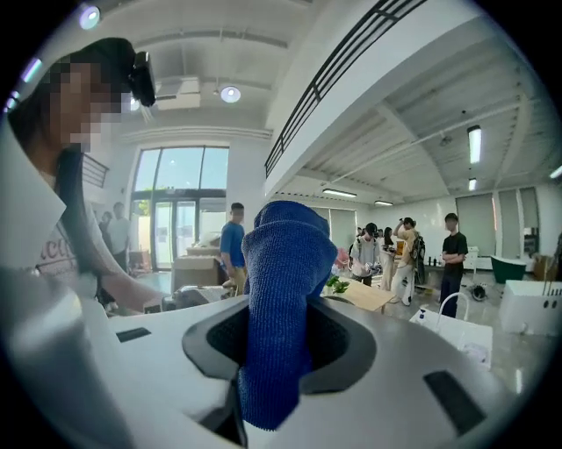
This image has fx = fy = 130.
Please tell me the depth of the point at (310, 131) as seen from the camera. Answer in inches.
58.9 in
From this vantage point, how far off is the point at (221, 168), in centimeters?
410.5 cm
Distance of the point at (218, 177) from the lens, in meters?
4.061 m
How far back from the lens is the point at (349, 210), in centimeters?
559.5 cm
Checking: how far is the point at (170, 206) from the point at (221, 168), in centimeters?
211.6 cm
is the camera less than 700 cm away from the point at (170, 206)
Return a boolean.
true
